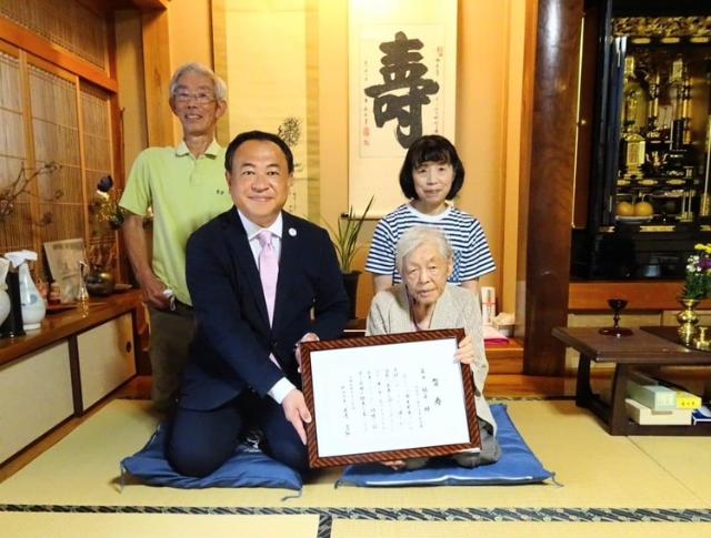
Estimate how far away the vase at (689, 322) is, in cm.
247.3
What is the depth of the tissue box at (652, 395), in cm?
223.4
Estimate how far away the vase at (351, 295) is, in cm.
341.6
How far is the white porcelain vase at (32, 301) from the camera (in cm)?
230.5
